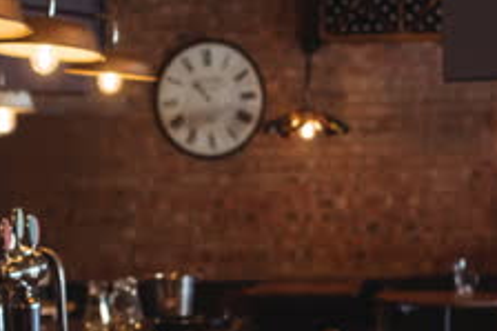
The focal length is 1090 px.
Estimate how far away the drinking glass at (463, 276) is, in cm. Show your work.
Endpoints: (465, 257), (465, 295)
Physical size ~ 25.2 cm
Apparent size = 295 - 257 = 38 px
Depth = focal length * physical size / apparent size = 1090 * 25.2 / 38 = 722.8 cm
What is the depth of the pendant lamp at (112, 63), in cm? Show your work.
Endpoints: (110, 35), (155, 79)
Physical size ~ 25.3 cm
Apparent size = sqrt((155 - 110)**2 + (79 - 35)**2) = 63 px
Depth = focal length * physical size / apparent size = 1090 * 25.3 / 63 = 437.7 cm
